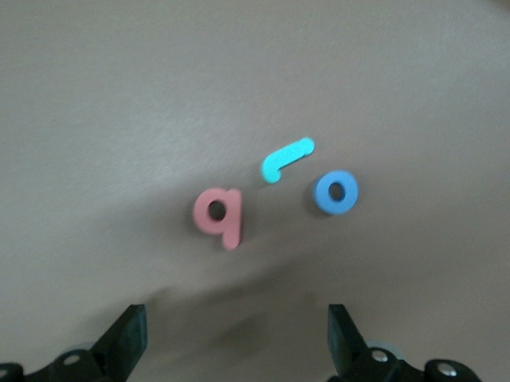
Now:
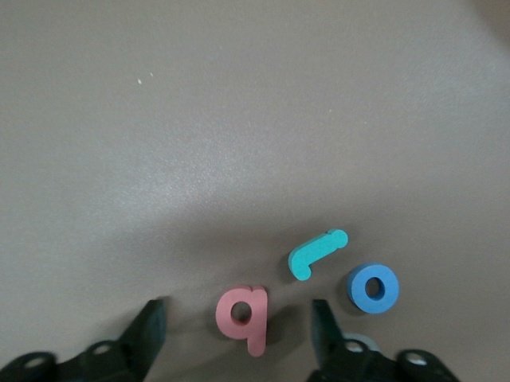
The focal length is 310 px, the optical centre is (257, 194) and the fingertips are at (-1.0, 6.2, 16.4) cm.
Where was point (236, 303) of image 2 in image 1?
[213, 201]
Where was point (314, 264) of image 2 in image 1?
[283, 168]
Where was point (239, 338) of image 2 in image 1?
[215, 233]
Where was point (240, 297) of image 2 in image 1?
[216, 196]
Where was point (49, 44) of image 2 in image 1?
out of view
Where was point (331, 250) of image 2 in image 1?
[299, 155]
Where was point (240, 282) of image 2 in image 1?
[216, 184]
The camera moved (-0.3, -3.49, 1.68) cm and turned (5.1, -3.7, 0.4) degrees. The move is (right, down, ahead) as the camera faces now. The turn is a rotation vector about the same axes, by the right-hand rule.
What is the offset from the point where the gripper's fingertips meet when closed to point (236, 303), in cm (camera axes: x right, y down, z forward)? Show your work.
Match in image 1: (213, 201)
Lens distortion: small
Corrected for the turn = (213, 201) rotated by (-5.1, 3.7, -0.4) degrees = (233, 229)
Shift in y = 229 − 303 = -74 px
Pixels from centre = 229 − 194 = 35 px
Depth = (focal length × move down − pixels from centre × move ahead) / shift = (310 × (-3.49) − 35 × 1.68) / (-74) = (-1081.9 − 58.8) / (-74) = -1140.7 / (-74) = 15.4 cm
Right of the camera = (x − centre x) × depth / focal length = (236 − 257) × 15.4 / 310 = -1.0 cm
Down from the camera = (y − centre y) × depth / focal length = (303 − 194) × 15.4 / 310 = 5.4 cm
Offset = (right, down, depth) − fingertips = (-1.0, 5.4, 15.4) − (-1.0, 6.2, 16.4) = (0.0, -0.8, -1.0) cm
Between the fingers? yes
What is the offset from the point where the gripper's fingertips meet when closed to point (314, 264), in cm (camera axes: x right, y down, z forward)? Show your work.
Match in image 1: (283, 168)
Lens distortion: small
Corrected for the turn = (283, 168) rotated by (-5.1, 3.7, -0.4) degrees = (303, 195)
Shift in y = 195 − 264 = -69 px
Pixels from centre = 195 − 194 = 1 px
Depth = (focal length × move down − pixels from centre × move ahead) / shift = (310 × (-3.49) − 1 × 1.68) / (-69) = (-1081.9 − 1.68) / (-69) = -1083.58 / (-69) = 15.7 cm
Right of the camera = (x − centre x) × depth / focal length = (314 − 257) × 15.7 / 310 = 2.9 cm
Down from the camera = (y − centre y) × depth / focal length = (264 − 194) × 15.7 / 310 = 3.5 cm
Offset = (right, down, depth) − fingertips = (2.9, 3.5, 15.7) − (-1.0, 6.2, 16.4) = (3.9, -2.7, -0.7) cm
Between the fingers? no
